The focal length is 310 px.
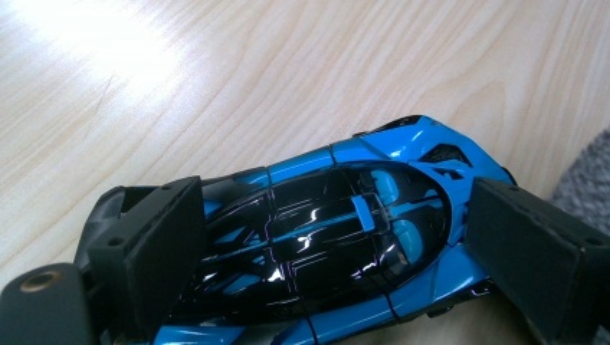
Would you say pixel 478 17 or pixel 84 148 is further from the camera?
pixel 478 17

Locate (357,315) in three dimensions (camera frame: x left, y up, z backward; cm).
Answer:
(-1.6, -4.3, -9.3)

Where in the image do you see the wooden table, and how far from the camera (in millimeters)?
(217, 86), 164 millimeters

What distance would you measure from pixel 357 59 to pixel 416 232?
4.11 inches

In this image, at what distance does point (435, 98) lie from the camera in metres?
0.15

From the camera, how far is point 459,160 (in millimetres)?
115

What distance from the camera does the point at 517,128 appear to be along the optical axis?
14.4 centimetres

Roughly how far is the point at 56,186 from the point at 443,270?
16.8 centimetres

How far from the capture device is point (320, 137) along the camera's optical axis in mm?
148

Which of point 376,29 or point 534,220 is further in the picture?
point 376,29

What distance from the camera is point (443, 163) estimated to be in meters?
0.11

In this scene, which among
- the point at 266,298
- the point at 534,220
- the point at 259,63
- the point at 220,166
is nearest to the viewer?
the point at 534,220

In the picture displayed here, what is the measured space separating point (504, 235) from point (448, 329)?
0.06m

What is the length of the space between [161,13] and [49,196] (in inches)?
4.86

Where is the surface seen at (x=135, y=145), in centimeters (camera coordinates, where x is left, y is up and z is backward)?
(8.3, 1.3, -15.2)

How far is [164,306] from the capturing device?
2.66 inches

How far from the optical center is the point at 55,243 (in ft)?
0.44

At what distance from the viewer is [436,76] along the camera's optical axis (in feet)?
0.52
